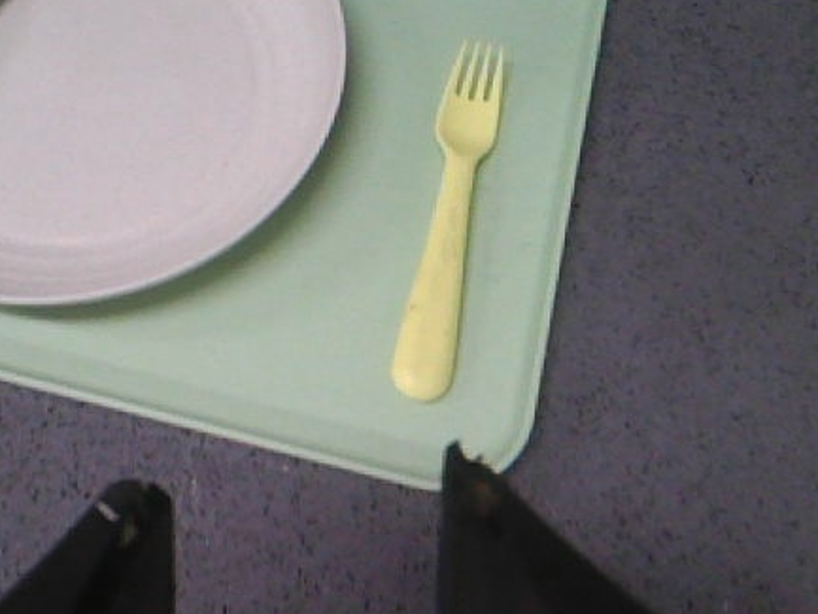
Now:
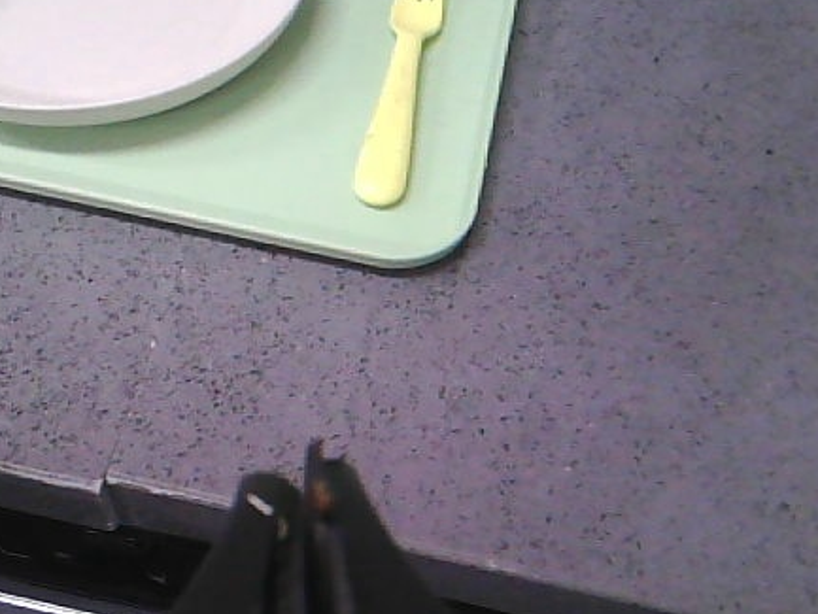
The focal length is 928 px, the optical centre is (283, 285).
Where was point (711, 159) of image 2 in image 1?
[808, 328]
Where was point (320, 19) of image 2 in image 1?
[351, 122]
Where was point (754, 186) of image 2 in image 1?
out of view
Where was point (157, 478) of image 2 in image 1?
out of view
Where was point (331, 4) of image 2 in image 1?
[364, 99]
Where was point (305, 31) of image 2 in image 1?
[333, 137]
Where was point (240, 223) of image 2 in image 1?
[258, 432]
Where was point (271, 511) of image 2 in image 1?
on the gripper
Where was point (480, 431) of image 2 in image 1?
out of view
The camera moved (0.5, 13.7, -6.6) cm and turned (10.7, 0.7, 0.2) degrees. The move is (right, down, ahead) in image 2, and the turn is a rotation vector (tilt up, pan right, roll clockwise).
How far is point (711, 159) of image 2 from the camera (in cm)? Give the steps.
Same point in image 1: (808, 328)
Lens distortion: small
Without the rotation = (808, 328) rotated by (-10.7, -0.7, -0.2) degrees = (807, 502)
Parallax in y = 502 − 159 = 343 px
Pixels from centre = 502 − 285 = 217 px
Depth = (focal length × move down − pixels from centre × move ahead) / parallax = (928 × 13.7 − 217 × (-6.6)) / 343 = (12713.6 − (-1432.2)) / 343 = 14145.8 / 343 = 41.2 cm
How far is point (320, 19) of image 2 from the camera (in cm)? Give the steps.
Same point in image 1: (351, 122)
Lens distortion: small
Without the rotation = (351, 122) rotated by (-10.7, -0.7, -0.2) degrees = (338, 297)
Parallax in y = 297 − 19 = 278 px
Pixels from centre = 297 − 285 = 12 px
Depth = (focal length × move down − pixels from centre × move ahead) / parallax = (928 × 13.7 − 12 × (-6.6)) / 278 = (12713.6 − (-79.2)) / 278 = 12792.8 / 278 = 46.0 cm
